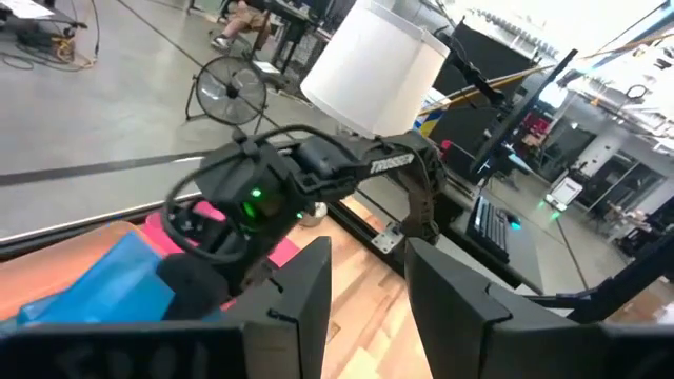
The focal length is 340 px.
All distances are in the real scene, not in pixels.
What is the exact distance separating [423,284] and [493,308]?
1.05 inches

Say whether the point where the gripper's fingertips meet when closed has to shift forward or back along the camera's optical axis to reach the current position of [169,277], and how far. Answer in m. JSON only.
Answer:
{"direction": "forward", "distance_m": 0.190}

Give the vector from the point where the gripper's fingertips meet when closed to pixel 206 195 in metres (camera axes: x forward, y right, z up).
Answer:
(0.187, -0.126, 0.017)

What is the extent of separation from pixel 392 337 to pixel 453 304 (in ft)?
2.211

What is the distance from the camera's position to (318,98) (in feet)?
2.111

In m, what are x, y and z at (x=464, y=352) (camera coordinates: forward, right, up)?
(0.068, 0.025, -0.032)

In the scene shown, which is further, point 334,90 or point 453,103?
point 453,103

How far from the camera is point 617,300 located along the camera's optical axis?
0.621m

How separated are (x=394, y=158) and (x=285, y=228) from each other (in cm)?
19.1

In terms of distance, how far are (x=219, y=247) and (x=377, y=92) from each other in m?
0.405

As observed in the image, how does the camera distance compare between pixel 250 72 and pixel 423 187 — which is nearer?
pixel 423 187

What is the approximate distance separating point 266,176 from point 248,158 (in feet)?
0.078

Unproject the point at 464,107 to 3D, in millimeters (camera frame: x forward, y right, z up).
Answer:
(1492, 548, 374)

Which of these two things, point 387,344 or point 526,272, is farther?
point 526,272

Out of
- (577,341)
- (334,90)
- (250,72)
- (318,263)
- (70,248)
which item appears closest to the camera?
(577,341)

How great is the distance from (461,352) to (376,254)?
849 millimetres

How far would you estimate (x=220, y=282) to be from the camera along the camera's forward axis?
1.120ft

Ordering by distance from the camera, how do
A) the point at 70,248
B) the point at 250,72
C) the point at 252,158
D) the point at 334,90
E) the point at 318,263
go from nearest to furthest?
the point at 318,263 → the point at 252,158 → the point at 70,248 → the point at 334,90 → the point at 250,72

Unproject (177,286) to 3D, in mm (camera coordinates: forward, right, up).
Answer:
(299, -143, -83)

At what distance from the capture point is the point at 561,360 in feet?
0.139

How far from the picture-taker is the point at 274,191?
1.084 ft

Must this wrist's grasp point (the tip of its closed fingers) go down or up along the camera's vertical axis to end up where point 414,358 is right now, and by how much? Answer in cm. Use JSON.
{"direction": "down", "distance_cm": 30.9}

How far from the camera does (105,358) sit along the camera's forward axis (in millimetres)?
36

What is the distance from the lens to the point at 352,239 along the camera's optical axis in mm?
910

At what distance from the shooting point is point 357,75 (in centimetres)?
61.1

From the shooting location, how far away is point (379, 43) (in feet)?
1.930

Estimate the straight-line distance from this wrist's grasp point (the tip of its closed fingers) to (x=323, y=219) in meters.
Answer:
0.816
